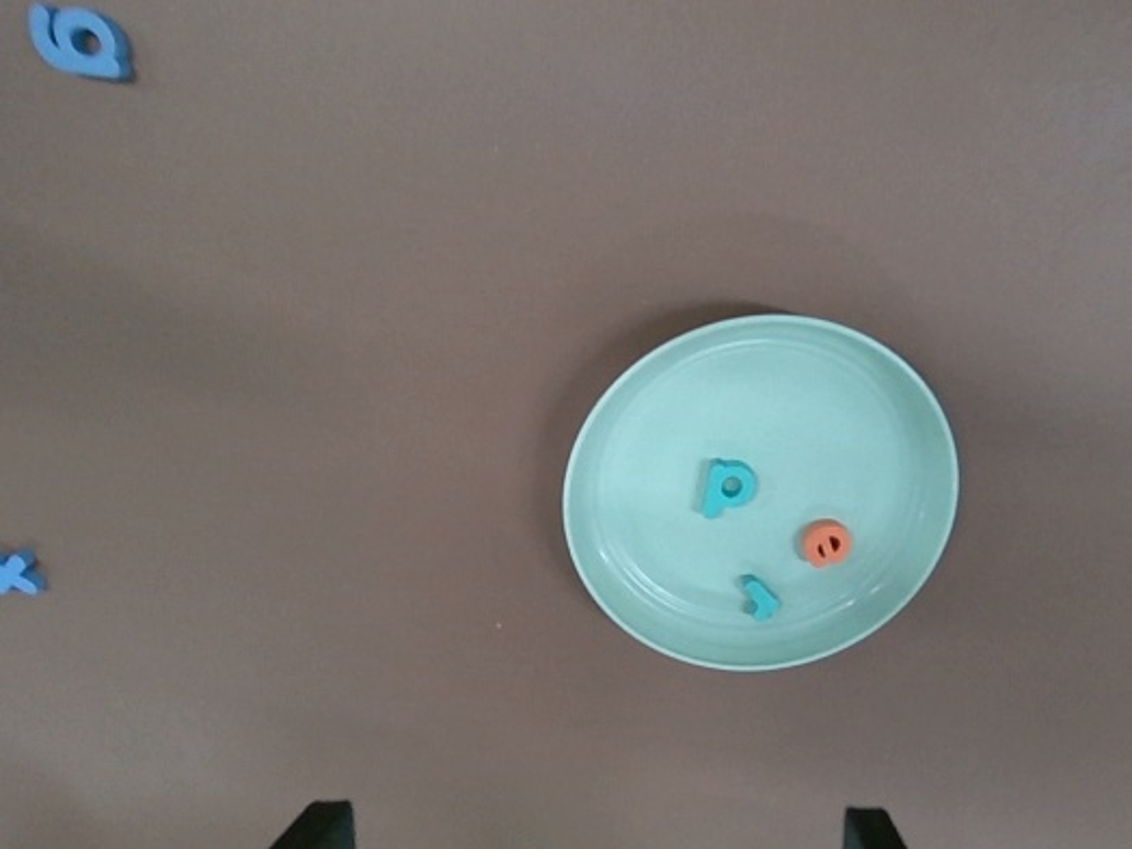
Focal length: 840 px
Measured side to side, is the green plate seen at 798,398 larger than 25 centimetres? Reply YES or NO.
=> NO.
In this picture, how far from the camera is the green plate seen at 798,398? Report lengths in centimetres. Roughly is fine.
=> 42
